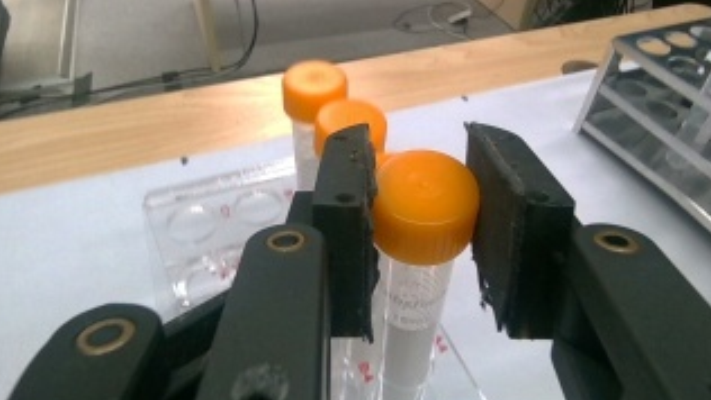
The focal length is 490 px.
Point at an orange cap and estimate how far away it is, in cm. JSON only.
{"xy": [313, 77], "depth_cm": 15.4}
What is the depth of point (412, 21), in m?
1.913
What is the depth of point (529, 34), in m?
0.487
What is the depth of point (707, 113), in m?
0.258
